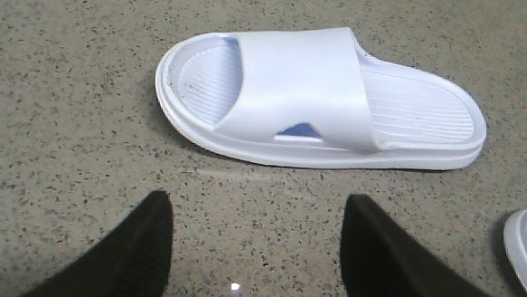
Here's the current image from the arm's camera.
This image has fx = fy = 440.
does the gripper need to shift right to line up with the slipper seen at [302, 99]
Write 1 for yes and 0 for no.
1

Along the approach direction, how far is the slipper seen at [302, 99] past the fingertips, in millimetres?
The approach-axis offset between the TCP and the slipper seen at [302, 99] is 149 millimetres.

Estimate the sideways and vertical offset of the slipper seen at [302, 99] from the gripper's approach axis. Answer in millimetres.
Aligning the claw with the slipper seen at [302, 99] in the gripper's own frame takes 27 millimetres to the right and 22 millimetres down.

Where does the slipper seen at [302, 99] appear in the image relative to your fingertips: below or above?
The slipper seen at [302, 99] appears above the fingertips in the image.

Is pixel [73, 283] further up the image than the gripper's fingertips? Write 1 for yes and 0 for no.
0.

